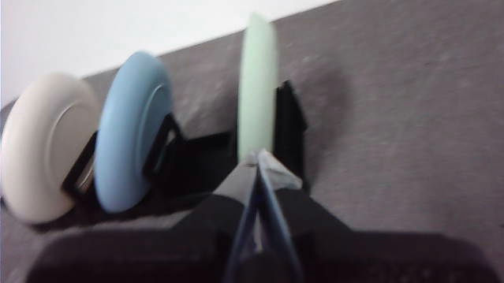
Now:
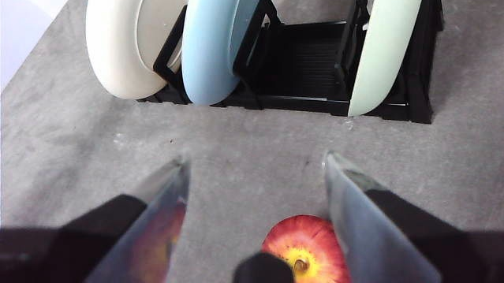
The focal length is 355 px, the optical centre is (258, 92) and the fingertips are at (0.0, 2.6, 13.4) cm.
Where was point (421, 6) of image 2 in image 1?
[278, 100]
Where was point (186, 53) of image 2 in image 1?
[99, 157]
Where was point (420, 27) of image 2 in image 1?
[283, 118]
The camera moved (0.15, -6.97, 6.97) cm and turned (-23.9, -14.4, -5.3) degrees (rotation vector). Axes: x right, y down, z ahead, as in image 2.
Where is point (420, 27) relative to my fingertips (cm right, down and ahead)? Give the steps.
Same point in image 1: (283, 118)
Lens distortion: small
Corrected for the turn = (283, 118) rotated by (23.9, 14.4, 5.3) degrees = (387, -31)
Parallax in y = -31 - 27 = -58 px
Pixels from centre = -31 - 92 = -123 px
Depth = (focal length · move down - pixels from centre · move ahead) / parallax = (355 · (-6.97) - (-123) · 6.97) / (-58) = (-2474.35 - (-857.31)) / (-58) = -1617.04 / (-58) = 27.9 cm
Right of the camera ≈ 12.5 cm
Down from the camera ≈ -5.1 cm
Offset = (right, down, depth) - fingertips = (12.5, -5.1, 27.9) - (0.0, 2.6, 13.4) = (12.5, -7.7, 14.5) cm
Between the fingers? no
